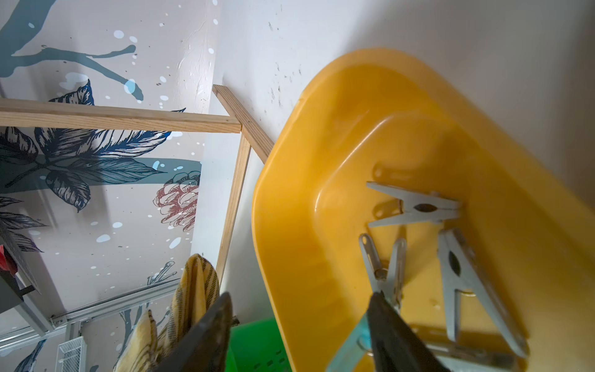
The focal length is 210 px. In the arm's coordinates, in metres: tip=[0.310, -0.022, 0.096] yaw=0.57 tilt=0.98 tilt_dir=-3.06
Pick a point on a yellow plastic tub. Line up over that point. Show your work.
Yellow plastic tub: pixel (289, 209)
Spot straight below the gripper: (385, 262)
Error right in the image ≈ -0.081 m
Error up in the image ≈ 0.024 m
Image right, in the arm's axes = (cos(yaw), sin(yaw)) = (cos(0.57), sin(0.57)) = (0.842, 0.540)
Image up, in the arm's axes = (-sin(yaw), cos(yaw)) = (-0.540, 0.842)
Move = error right × image right + error up × image up = -0.081 × (0.842, 0.540) + 0.024 × (-0.540, 0.842) = (-0.081, -0.024) m
Goal = tip + move = (0.310, -0.022) + (-0.081, -0.024) = (0.229, -0.046) m
Distance to move = √((-0.081)² + (-0.024)²) = 0.084 m
Lined up to begin with (within 0.02 m)? 0.084 ≥ 0.02, so no
